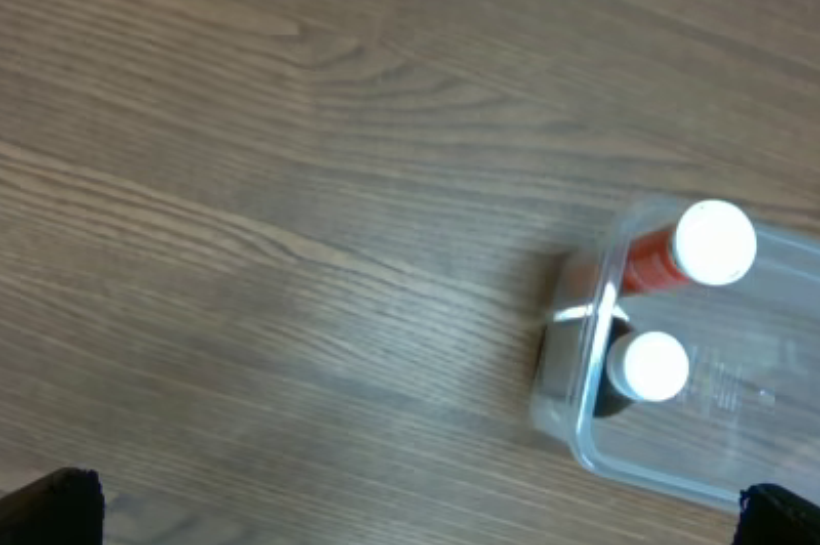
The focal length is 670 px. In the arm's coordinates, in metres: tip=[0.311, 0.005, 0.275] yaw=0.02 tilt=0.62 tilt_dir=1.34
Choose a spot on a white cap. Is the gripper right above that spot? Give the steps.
White cap: pixel (716, 232)
Spot straight below the gripper: (325, 404)
Offset right in the image ≈ 0.149 m
Offset up in the image ≈ 0.075 m
Image right, in the arm's axes = (cos(yaw), sin(yaw)) = (cos(0.02), sin(0.02)) = (1.000, 0.020)
Image up, in the arm's axes = (-sin(yaw), cos(yaw)) = (-0.020, 1.000)
Move = offset right · image right + offset up · image up = 0.149 · (1.000, 0.020) + 0.075 · (-0.020, 1.000) = (0.147, 0.078) m
Goal = tip + move = (0.311, 0.005) + (0.147, 0.078) = (0.458, 0.083) m
Distance to move = √(0.147² + 0.078²) = 0.166 m
Lined up (within 0.02 m)? 0.166 ≥ 0.02, so no
